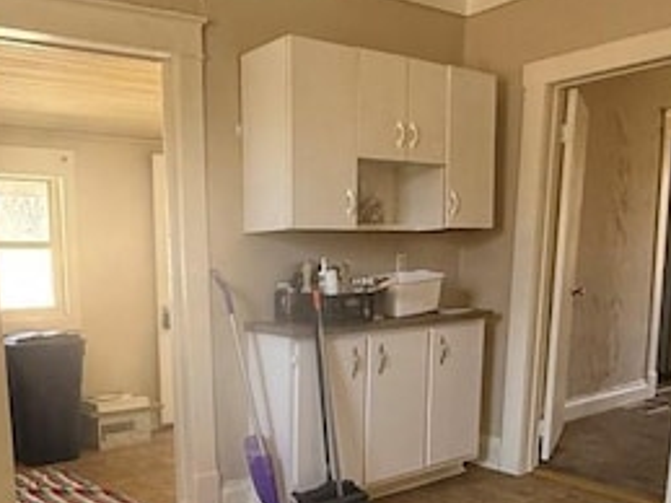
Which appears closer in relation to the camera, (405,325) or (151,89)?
(405,325)

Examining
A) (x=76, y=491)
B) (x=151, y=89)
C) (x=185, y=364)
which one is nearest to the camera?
(x=185, y=364)

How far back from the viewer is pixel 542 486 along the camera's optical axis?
3713 mm

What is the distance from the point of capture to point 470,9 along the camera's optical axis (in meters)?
4.17

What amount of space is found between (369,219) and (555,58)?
3.84 feet

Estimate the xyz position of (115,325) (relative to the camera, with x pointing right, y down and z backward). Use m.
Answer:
(-1.76, 0.59, -5.24)

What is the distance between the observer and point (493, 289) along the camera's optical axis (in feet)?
13.3

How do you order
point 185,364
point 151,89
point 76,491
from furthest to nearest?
point 151,89 > point 76,491 > point 185,364

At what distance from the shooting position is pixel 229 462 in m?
3.11

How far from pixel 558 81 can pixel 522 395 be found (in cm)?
158

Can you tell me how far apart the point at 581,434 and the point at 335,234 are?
2.35 meters

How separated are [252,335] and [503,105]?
1.89m

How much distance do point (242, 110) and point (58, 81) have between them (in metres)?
1.48

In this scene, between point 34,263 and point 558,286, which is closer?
point 558,286

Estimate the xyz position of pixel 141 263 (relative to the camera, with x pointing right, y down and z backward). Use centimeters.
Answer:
(-157, 10, -539)

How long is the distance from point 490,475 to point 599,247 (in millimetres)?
2043

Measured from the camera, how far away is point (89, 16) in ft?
8.86

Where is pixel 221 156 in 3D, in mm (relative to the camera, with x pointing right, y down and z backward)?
(-530, -399, -3144)

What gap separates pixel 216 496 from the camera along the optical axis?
9.99ft

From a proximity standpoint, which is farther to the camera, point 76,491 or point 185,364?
point 76,491

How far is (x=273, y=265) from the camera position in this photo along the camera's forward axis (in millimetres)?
3323

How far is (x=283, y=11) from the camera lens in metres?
3.37

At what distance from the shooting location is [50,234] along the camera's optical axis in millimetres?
4923
